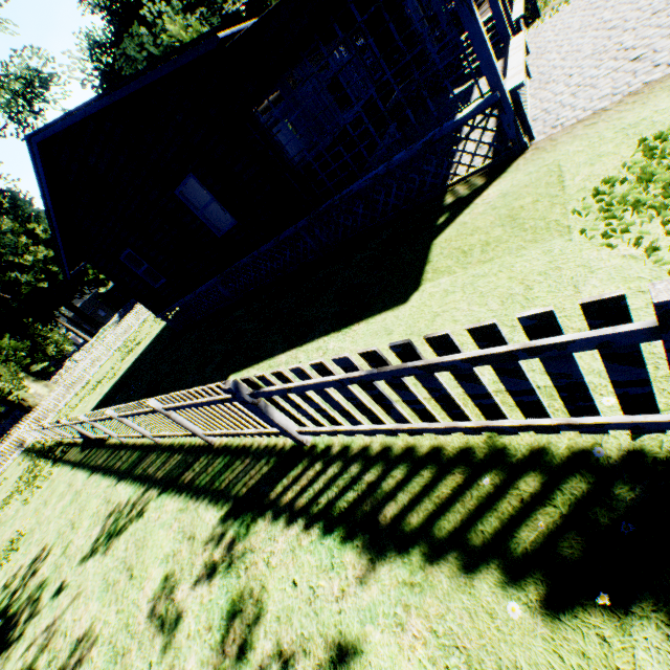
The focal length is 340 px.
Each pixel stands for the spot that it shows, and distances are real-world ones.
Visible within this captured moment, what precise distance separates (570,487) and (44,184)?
1381 centimetres

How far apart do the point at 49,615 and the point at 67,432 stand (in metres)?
9.14

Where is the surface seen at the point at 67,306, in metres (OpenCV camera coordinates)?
(-48.18, -5.19, 60.34)

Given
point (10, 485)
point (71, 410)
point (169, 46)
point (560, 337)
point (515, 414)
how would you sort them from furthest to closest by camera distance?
point (169, 46) → point (71, 410) → point (10, 485) → point (515, 414) → point (560, 337)

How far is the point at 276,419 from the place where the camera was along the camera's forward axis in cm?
395

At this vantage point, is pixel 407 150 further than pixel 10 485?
No

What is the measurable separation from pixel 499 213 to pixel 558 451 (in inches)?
149

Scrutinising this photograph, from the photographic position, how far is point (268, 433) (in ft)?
14.9

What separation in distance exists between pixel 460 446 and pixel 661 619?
144 cm

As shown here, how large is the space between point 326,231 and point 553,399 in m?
6.94

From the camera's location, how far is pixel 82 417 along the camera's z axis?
339 inches

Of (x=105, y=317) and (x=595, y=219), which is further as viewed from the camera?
(x=105, y=317)

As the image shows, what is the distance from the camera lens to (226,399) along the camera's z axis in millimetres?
4062

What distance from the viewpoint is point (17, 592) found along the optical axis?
7.01 m

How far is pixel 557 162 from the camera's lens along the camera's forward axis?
490 cm

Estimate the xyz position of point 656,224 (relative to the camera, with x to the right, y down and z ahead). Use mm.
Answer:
(3033, -1041, 3156)

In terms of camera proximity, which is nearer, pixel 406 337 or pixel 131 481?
pixel 406 337

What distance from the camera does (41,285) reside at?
1895 inches

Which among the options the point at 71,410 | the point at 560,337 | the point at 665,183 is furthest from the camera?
the point at 71,410

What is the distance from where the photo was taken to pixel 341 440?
3906 mm

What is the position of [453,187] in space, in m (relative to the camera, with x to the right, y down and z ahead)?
(2.35, -2.91, 6.62)

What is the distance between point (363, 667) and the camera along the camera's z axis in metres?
2.30

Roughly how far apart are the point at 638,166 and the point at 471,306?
2363 millimetres
